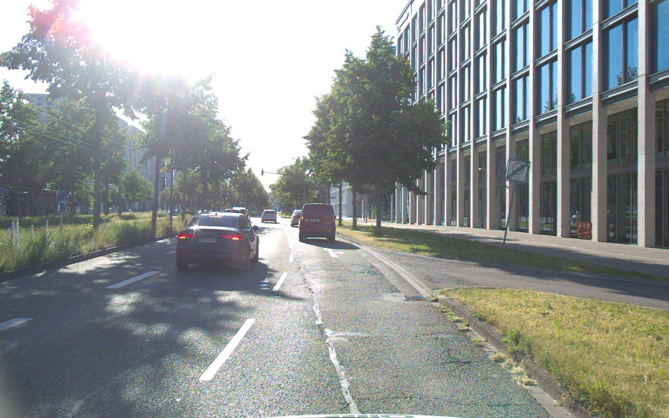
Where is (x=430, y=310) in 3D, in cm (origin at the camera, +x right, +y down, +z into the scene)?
(144, 159, 895)

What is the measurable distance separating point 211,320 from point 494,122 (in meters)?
39.5

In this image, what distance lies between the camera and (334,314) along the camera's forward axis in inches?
333

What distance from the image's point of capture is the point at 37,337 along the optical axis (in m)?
6.66

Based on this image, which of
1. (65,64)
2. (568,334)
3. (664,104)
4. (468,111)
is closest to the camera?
(568,334)

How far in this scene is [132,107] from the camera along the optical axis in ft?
65.0

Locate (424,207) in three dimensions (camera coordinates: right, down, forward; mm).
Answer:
(10772, 202, 71863)

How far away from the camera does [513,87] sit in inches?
1588

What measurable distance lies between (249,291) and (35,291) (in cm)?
381

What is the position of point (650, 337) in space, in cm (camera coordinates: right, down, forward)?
(352, 143, 638)

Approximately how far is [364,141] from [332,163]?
41.8 feet

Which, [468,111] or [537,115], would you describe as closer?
[537,115]

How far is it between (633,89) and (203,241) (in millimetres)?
22629

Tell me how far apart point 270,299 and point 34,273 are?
6.02 m

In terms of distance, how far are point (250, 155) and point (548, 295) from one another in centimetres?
5359

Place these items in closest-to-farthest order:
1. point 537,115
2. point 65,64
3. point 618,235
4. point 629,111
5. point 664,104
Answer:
1. point 65,64
2. point 664,104
3. point 629,111
4. point 618,235
5. point 537,115

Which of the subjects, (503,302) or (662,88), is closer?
(503,302)

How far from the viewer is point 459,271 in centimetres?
1477

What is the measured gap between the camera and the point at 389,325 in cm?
780

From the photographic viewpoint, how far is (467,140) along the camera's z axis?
1961 inches

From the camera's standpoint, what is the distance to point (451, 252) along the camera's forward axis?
20.0 meters

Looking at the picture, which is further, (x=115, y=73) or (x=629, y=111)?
(x=629, y=111)

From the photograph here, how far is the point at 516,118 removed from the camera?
132 ft
